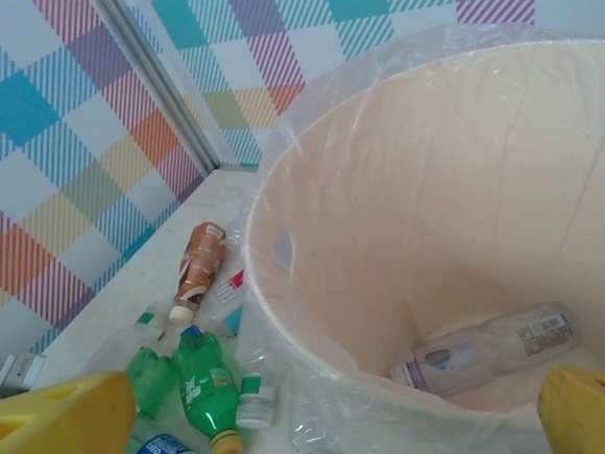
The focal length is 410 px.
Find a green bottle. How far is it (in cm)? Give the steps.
Pixel: (210, 395)
Opposite edges: (182, 401), (235, 386)
Size in the image = sqrt((235 - 182)**2 + (401 - 386)**2) = 55 px
Actual size ~ 6.0 cm
Distance from the camera = focal length * actual size / size in the image = 410 * 6.0 / 55 = 44.7 cm
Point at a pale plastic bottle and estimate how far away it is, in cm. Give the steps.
Pixel: (462, 360)
Opposite edges: (475, 326), (494, 378)
Size in the image = sqrt((494 - 475)**2 + (378 - 326)**2) = 55 px
Actual size ~ 5.4 cm
Distance from the camera = focal length * actual size / size in the image = 410 * 5.4 / 55 = 40.3 cm
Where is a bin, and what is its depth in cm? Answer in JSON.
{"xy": [469, 175], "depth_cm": 35.6}
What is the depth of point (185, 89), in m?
0.841
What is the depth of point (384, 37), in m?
0.568
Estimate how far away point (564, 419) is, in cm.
8.4
